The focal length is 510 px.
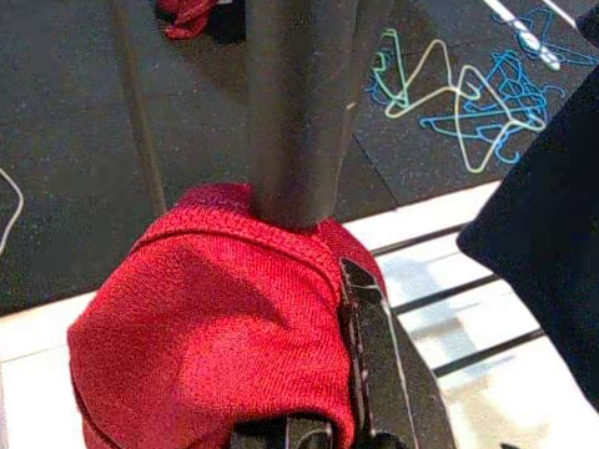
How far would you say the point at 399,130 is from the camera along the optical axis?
47.08 inches

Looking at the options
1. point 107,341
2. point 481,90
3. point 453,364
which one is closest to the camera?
point 107,341

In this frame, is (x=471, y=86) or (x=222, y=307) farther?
(x=471, y=86)

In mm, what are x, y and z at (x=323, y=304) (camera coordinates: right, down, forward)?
(4, 13, 81)

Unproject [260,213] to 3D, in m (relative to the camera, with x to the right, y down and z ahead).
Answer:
(-0.007, -0.002, 0.092)

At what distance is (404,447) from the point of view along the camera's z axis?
6.4 centimetres

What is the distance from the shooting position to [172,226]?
3.44 inches

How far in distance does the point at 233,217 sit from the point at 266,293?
0.016 metres

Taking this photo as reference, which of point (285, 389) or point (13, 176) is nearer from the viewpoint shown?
point (285, 389)

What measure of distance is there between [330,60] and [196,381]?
0.051 meters

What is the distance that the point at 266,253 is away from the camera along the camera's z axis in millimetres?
84

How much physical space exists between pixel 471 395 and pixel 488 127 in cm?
67.2

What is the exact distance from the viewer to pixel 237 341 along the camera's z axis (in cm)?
7.7

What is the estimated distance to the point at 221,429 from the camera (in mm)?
72

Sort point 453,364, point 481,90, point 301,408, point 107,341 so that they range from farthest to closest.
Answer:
point 481,90
point 453,364
point 107,341
point 301,408

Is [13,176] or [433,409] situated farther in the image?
[13,176]

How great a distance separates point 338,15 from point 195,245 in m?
0.042

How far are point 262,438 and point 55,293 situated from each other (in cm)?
89.7

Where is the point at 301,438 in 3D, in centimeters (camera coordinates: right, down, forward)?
(0.0, 2.7, 6.5)

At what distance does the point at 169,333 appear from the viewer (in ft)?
0.286

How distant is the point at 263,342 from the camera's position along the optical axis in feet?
0.248

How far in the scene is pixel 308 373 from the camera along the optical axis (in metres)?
0.072

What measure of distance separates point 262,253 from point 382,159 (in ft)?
3.539
